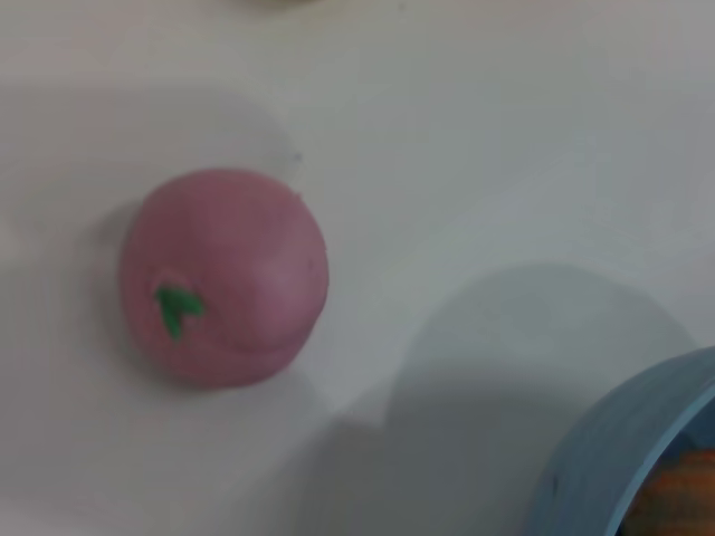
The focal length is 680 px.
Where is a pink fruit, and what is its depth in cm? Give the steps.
Pixel: (225, 274)
Edge pixels: (212, 170), (234, 387)
Size in pixels = sqrt((234 - 212)^2 + (387 - 170)^2) = 218 px
Physical size: about 6.2 cm
Distance from the camera = focal length * physical size / size in pixels = 680 * 6.2 / 218 = 19.3 cm
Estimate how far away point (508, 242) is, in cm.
25.6
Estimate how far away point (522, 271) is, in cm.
25.5
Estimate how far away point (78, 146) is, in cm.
22.4
